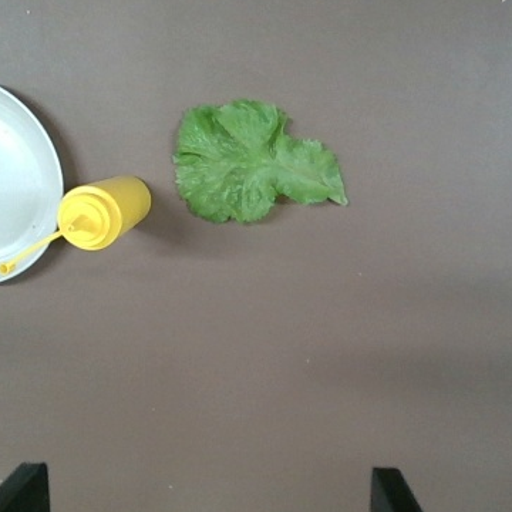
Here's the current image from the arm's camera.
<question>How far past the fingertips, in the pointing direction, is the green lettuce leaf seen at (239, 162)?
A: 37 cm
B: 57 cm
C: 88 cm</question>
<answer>A</answer>
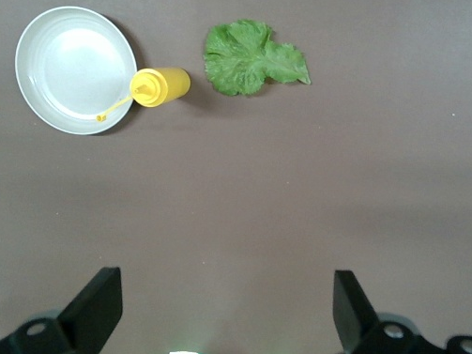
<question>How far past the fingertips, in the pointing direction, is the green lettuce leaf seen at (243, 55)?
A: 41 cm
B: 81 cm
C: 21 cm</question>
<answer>A</answer>
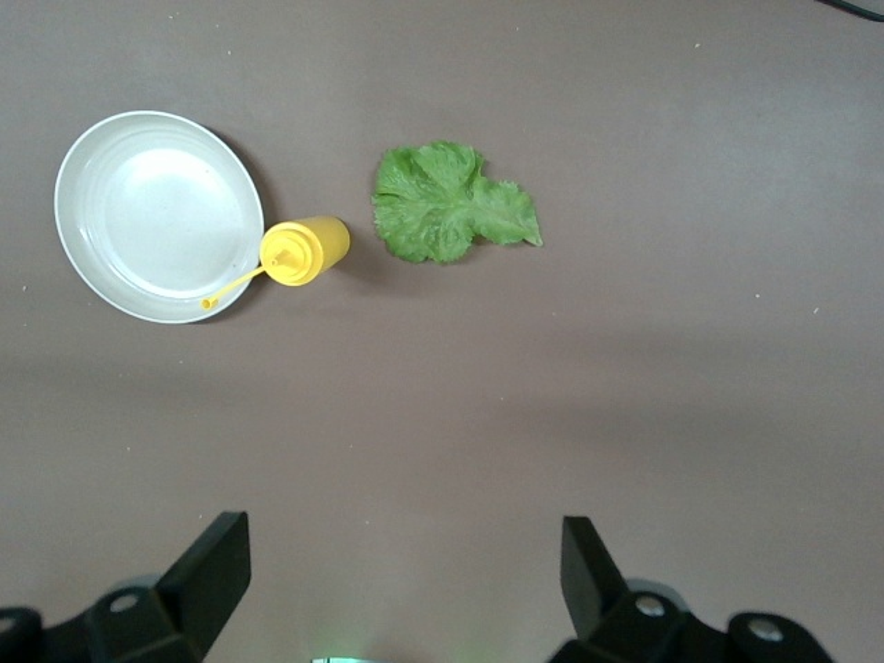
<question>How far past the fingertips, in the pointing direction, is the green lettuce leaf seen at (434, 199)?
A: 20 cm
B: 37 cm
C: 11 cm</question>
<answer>B</answer>
